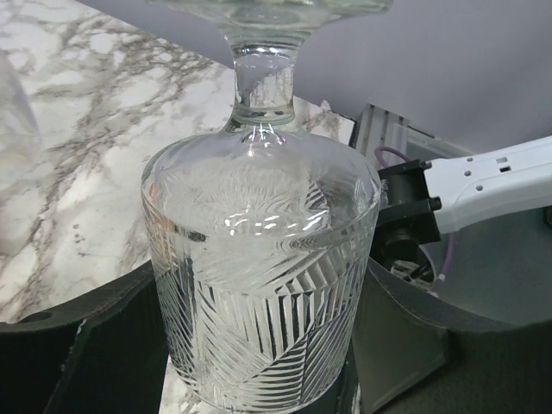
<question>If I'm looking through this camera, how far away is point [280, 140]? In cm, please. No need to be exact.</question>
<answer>9 cm</answer>
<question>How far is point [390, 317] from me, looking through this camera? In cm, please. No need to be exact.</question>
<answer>9 cm</answer>
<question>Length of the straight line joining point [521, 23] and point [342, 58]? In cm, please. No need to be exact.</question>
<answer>25 cm</answer>
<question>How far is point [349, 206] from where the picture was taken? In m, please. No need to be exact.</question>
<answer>0.09 m</answer>
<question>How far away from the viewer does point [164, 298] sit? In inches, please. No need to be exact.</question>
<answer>4 in</answer>
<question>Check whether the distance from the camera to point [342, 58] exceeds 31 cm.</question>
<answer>yes</answer>
